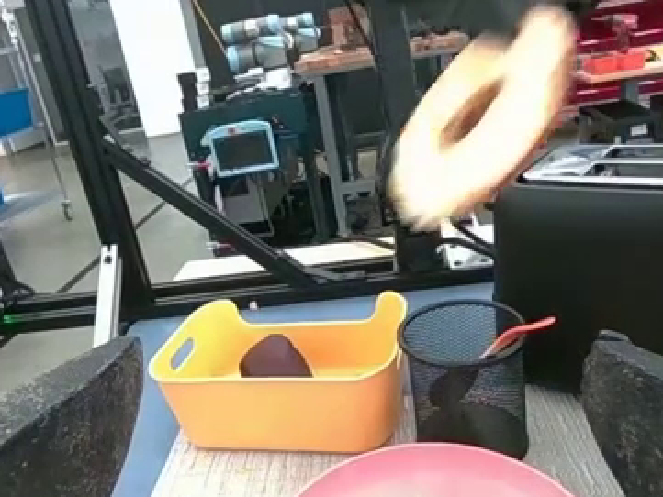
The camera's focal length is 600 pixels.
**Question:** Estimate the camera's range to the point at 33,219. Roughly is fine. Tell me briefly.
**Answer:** The depth is 4.1 metres.

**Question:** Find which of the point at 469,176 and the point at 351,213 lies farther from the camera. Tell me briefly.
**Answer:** Farther: the point at 351,213

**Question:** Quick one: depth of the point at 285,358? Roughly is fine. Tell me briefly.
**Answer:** Somewhere near 0.5 metres.

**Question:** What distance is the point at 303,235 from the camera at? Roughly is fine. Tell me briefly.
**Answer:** That's 3.0 metres.

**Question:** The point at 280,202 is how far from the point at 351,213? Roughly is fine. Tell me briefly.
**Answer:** I'd say 0.4 metres.

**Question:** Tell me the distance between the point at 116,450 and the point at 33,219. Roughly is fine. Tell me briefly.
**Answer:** Straight line: 4.5 metres.

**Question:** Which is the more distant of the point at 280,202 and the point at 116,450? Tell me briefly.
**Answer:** It's the point at 280,202.

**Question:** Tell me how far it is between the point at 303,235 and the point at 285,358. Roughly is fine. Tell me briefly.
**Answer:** 2.5 metres

